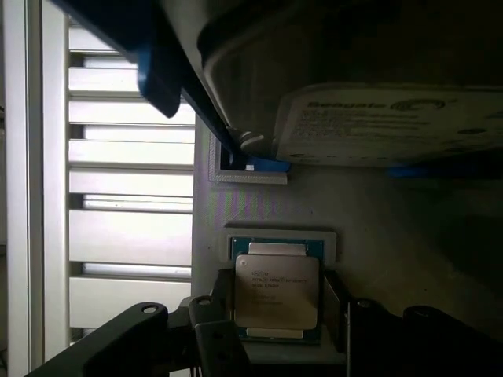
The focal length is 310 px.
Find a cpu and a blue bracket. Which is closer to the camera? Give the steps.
Cpu: pixel (277, 290), depth ≈ 14.7 cm
Blue bracket: pixel (158, 71), depth ≈ 3.8 cm
Compare the depths: 3.8 < 14.7
Answer: blue bracket
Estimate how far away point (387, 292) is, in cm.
16.5
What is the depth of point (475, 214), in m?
0.160
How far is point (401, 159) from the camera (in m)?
0.124
